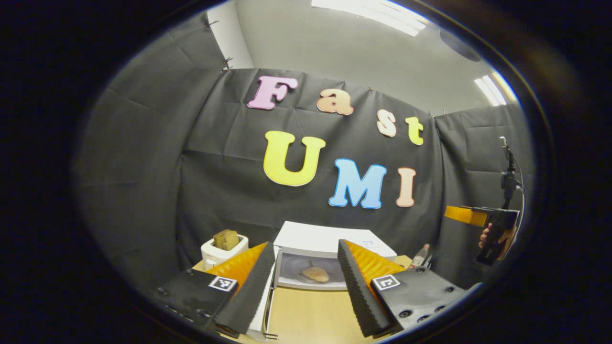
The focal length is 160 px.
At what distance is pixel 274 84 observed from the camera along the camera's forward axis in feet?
3.087

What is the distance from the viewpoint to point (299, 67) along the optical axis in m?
1.827

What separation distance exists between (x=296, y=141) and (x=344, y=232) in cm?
62.9

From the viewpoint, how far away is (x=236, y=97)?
855 mm

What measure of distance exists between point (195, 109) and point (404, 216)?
5.352 ft

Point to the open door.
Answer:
(266,306)

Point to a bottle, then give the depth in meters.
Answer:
(420, 255), 0.518 meters

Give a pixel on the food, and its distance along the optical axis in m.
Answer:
(314, 274), 0.523 m

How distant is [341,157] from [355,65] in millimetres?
2071

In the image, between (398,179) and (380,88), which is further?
(380,88)

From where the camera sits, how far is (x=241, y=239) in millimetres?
576

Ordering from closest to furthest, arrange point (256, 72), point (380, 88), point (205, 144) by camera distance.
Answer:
point (205, 144) → point (256, 72) → point (380, 88)

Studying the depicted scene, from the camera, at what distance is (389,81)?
1.685 meters

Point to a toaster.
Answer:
(224,248)

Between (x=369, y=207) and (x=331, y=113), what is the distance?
29.51 inches

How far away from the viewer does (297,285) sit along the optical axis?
0.463 metres

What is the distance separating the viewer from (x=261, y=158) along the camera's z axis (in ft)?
2.712

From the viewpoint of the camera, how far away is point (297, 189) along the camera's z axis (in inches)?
33.53

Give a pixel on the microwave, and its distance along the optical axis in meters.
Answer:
(330, 239), 0.529 meters

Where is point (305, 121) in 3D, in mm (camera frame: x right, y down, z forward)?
(-5, -395, 932)

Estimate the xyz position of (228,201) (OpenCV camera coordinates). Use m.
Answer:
(-0.429, 0.167, 0.750)

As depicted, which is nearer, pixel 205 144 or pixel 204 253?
pixel 204 253
